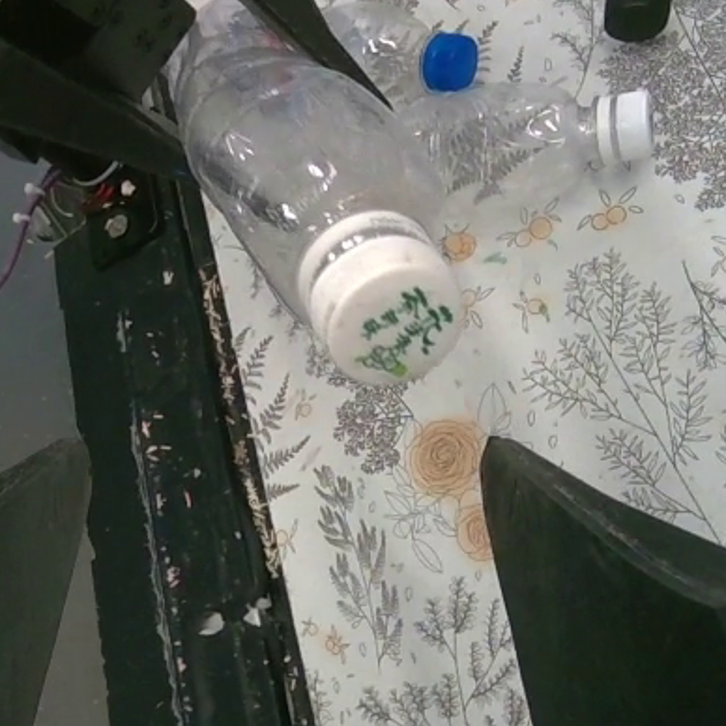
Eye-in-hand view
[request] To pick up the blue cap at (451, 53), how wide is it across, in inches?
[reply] Just about 1.2 inches.
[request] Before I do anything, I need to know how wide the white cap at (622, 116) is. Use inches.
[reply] I'd estimate 0.9 inches.
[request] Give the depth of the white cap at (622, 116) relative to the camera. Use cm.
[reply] I'd say 32.2 centimeters.
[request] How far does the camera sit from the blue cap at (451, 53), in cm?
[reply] Roughly 38.8 centimeters.
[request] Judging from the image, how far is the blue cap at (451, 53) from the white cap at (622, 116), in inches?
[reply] I'd say 4.1 inches.
